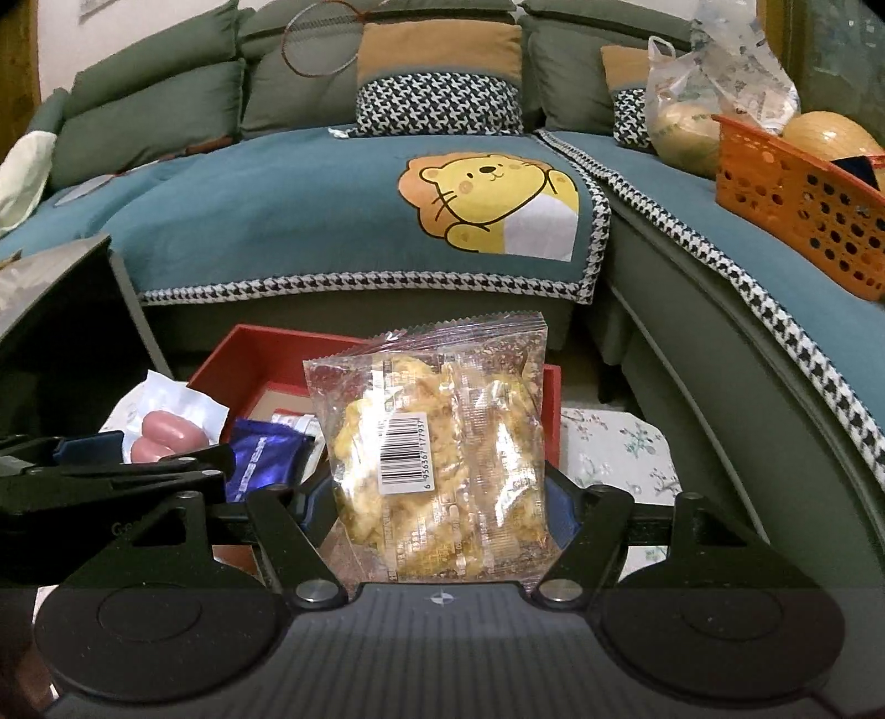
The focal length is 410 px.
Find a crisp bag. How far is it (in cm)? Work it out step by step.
Position in the image: (436, 459)
Endpoints: (330, 460), (542, 447)
Size in the image = sqrt((542 - 330)^2 + (460 - 447)^2) = 212 px
True size: about 6.6 cm
Depth = focal length * true size / size in the image = 410 * 6.6 / 212 = 12.8 cm
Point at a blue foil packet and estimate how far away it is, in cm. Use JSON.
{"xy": [263, 462], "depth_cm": 28.4}
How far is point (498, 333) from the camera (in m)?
0.15
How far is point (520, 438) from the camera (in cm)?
12.3
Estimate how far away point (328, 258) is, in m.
0.49
